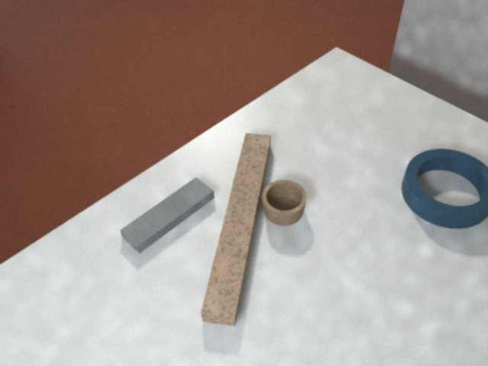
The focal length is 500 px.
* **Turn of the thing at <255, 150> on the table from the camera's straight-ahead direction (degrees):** 12
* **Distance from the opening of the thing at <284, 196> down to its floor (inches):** 0.9
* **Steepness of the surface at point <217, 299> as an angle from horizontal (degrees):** 0
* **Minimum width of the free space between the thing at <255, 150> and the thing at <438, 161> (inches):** 6.5
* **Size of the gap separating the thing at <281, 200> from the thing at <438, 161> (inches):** 4.6
